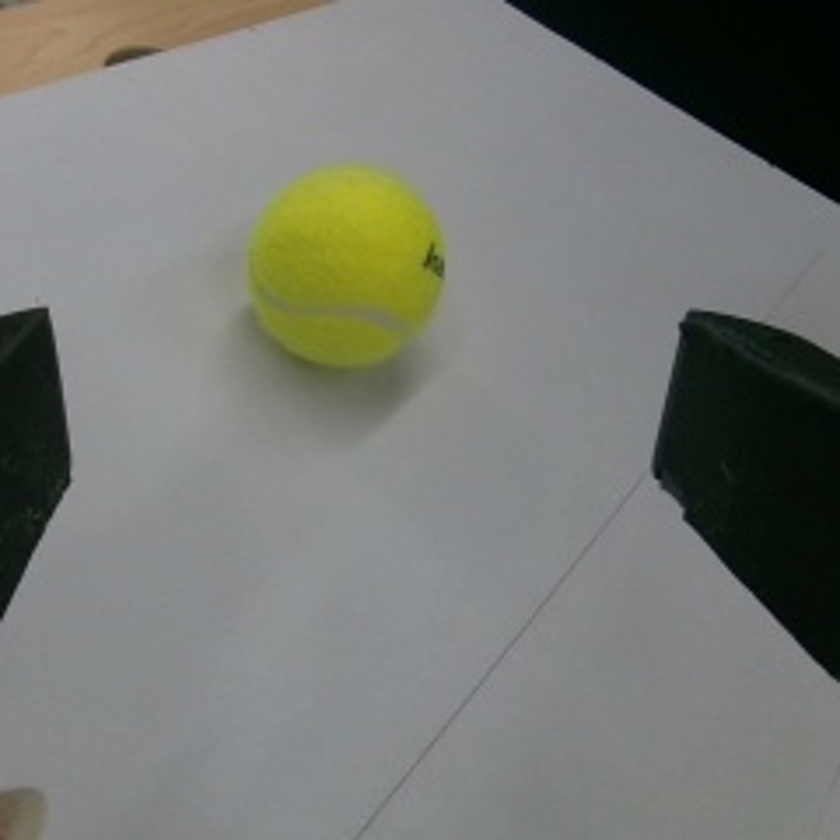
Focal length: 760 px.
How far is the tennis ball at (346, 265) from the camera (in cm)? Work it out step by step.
Actual span: about 6.3 cm
Edges: (346, 166), (346, 365)
Span in pixels = 365 - 166 = 199 px
Depth = focal length * actual span / span in pixels = 760 * 6.3 / 199 = 24.1 cm
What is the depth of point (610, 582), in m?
0.244
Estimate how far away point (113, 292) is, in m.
0.276
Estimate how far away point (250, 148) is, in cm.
34.8
